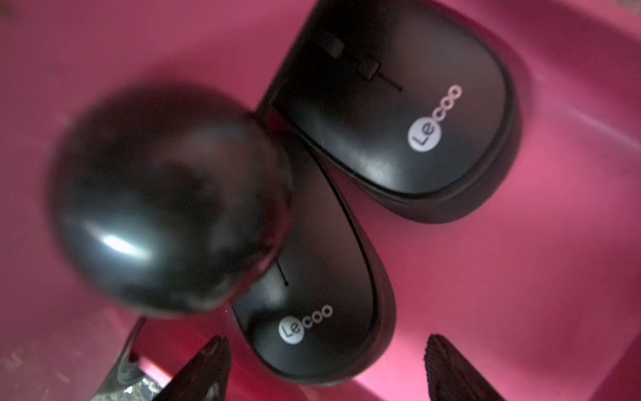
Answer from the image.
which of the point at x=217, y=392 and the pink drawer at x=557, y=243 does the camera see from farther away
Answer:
the pink drawer at x=557, y=243
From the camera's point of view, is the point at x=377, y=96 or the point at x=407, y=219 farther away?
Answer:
the point at x=407, y=219
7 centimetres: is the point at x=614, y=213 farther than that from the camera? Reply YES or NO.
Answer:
YES
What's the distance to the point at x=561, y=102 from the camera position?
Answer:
10.6 centimetres
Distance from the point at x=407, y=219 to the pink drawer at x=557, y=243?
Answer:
6.3 centimetres
